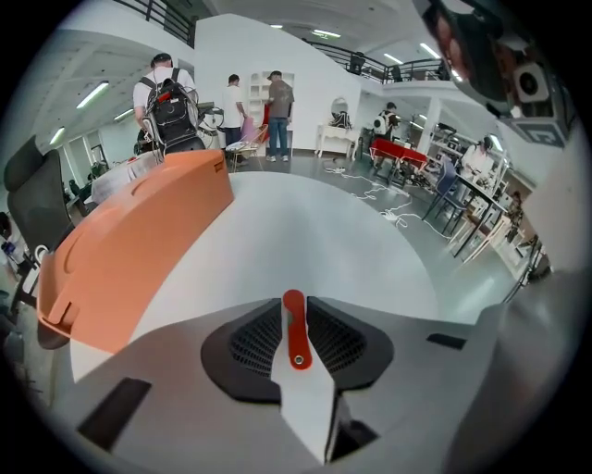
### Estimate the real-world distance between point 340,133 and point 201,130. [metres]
2.90 m

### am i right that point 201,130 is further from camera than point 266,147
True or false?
false

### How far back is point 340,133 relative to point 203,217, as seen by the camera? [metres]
2.64 m

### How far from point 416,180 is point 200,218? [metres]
4.10 m

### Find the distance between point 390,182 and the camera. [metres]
2.30 m

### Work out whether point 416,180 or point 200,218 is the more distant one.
point 416,180

